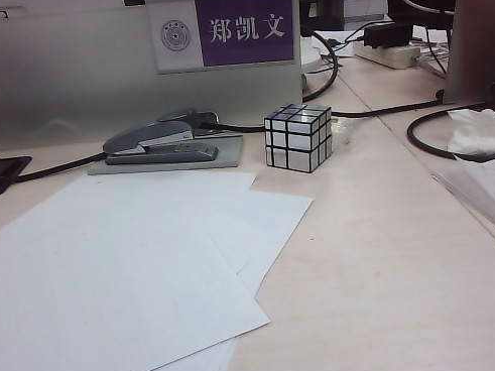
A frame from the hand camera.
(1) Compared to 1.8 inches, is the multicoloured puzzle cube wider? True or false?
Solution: true
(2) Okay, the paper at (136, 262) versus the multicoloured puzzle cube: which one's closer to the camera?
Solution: the paper
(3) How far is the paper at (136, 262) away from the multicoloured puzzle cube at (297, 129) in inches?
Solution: ~8.6 inches
